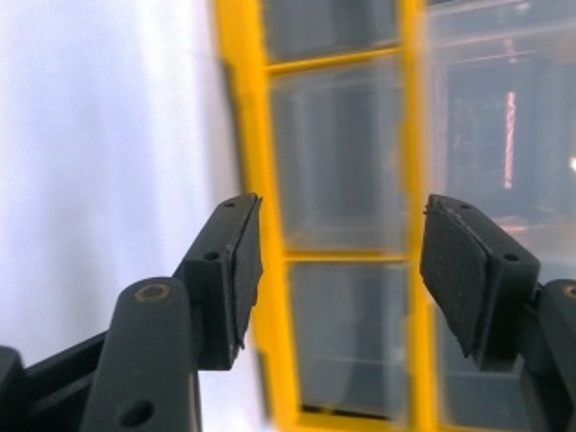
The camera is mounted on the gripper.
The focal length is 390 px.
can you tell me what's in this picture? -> a black two-fingered gripper is held over a blurry yellow frame with clear compartments, next to a pale whitish surface on the left.
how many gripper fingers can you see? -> two
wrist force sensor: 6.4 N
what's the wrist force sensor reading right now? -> it's reading 6.4 N.
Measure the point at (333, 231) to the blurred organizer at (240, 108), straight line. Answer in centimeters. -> 10.2 cm
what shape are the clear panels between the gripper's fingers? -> they're roughly rectangular.
